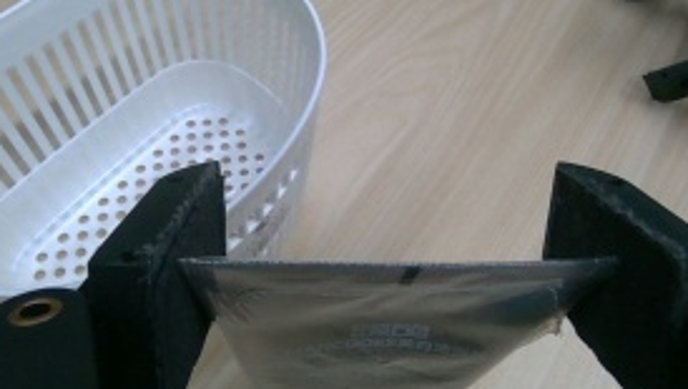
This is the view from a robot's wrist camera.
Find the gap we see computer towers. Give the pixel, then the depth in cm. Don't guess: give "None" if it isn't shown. None
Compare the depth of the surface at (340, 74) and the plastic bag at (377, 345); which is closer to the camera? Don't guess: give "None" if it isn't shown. the plastic bag at (377, 345)
